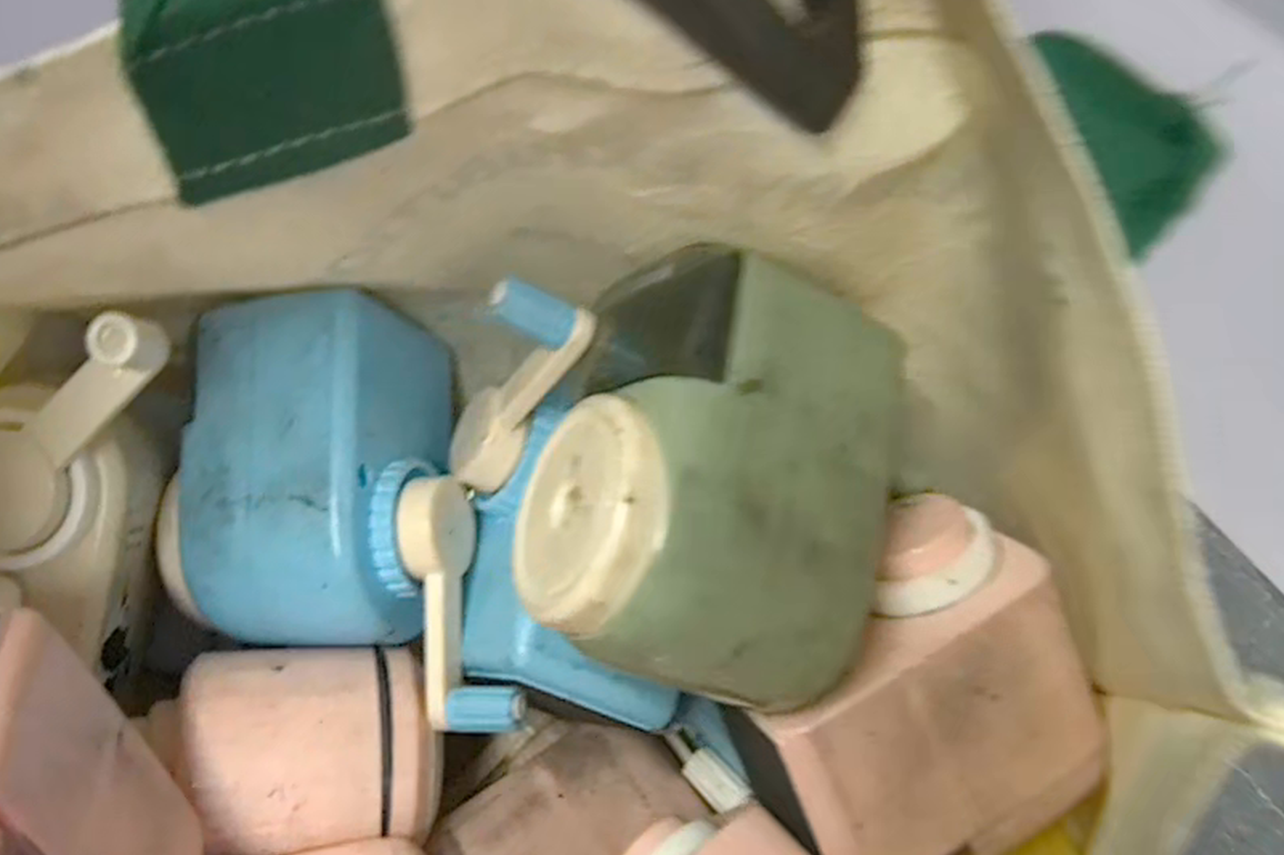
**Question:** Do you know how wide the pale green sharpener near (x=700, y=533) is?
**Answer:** 3.0 in

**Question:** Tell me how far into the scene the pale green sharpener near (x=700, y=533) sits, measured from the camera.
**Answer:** 8.8 in

